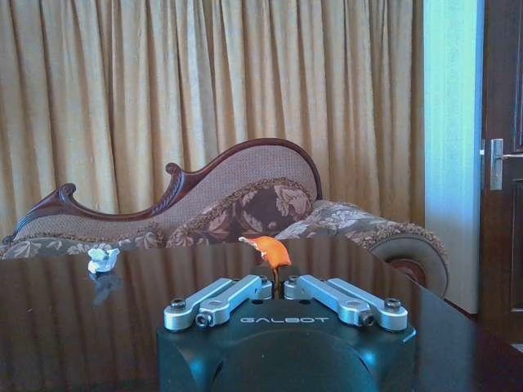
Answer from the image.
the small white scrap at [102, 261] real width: 0.035 meters.
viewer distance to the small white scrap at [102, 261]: 0.456 meters.
